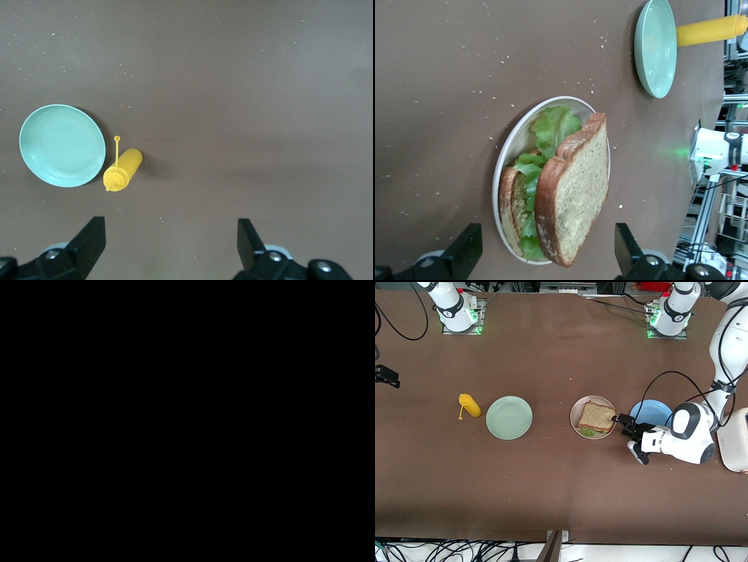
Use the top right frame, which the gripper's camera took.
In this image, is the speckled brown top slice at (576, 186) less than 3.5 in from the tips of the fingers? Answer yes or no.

yes

